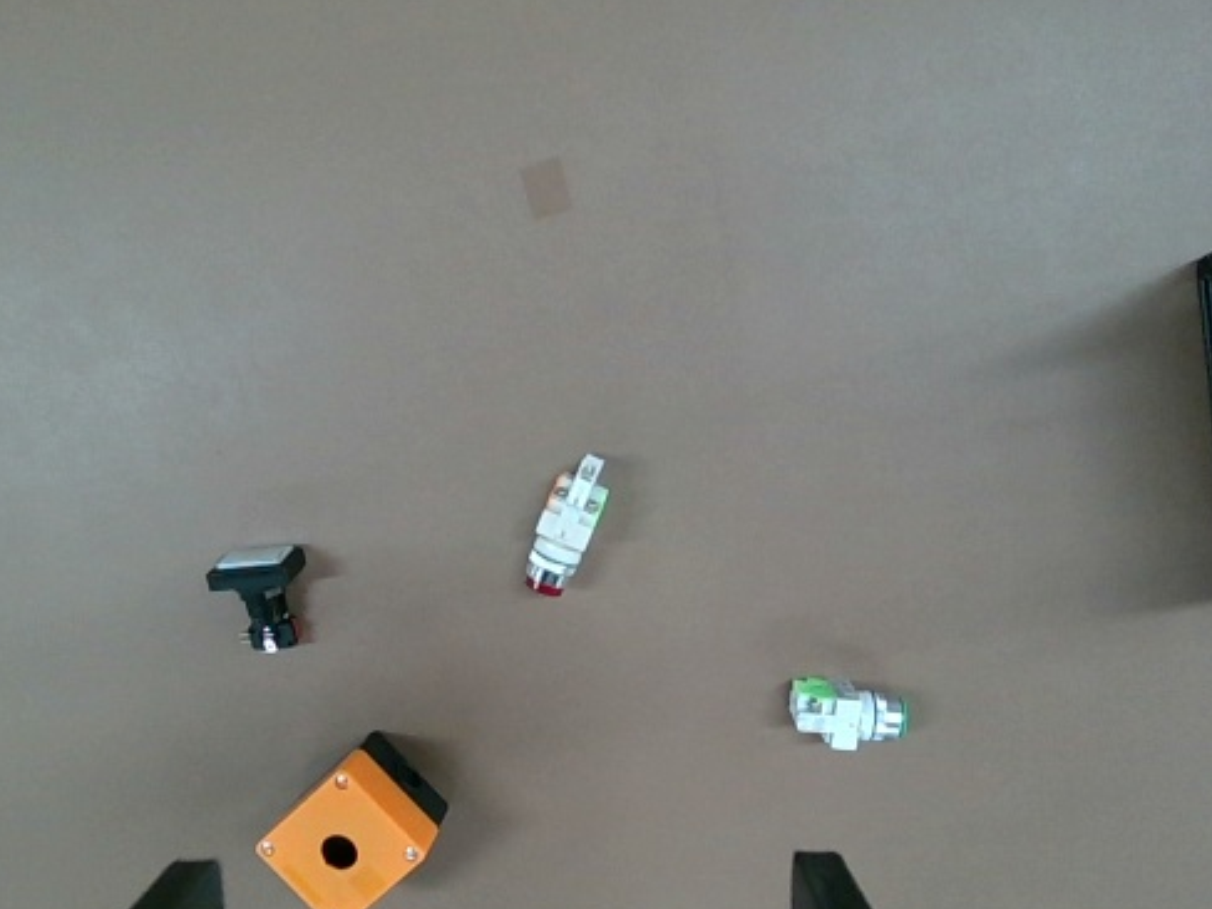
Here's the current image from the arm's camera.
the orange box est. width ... 98 mm
